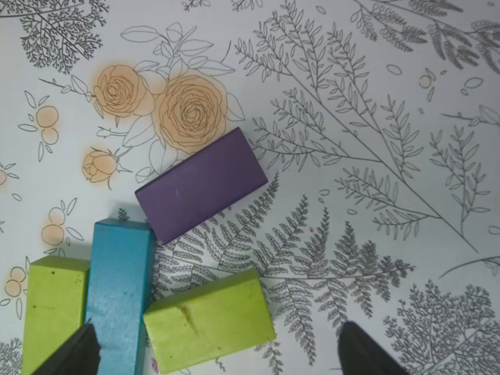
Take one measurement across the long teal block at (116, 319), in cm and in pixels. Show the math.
Physical size ~ 3.0 cm
Edge pixels: (85, 316), (143, 322)
Apparent size = sqrt((143 - 85)**2 + (322 - 316)**2) = 58 px
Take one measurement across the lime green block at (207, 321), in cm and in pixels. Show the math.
Physical size ~ 6.1 cm
Edge pixels: (149, 340), (266, 303)
Apparent size = sqrt((266 - 149)**2 + (340 - 303)**2) = 123 px
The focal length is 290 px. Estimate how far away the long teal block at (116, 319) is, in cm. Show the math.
Distance = focal length * physical size / apparent size = 290 * 3.0 / 58 = 15.0 cm
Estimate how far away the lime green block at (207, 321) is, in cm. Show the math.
Distance = focal length * physical size / apparent size = 290 * 6.1 / 123 = 14.4 cm
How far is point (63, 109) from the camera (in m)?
0.159
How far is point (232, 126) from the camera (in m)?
0.152
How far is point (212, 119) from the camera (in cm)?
15.3
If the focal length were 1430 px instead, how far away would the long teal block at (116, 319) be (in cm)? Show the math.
Distance = focal length * physical size / apparent size = 1430 * 3.0 / 58 = 74.0 cm
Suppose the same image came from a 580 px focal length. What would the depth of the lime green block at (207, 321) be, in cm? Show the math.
Distance = focal length * physical size / apparent size = 580 * 6.1 / 123 = 28.8 cm
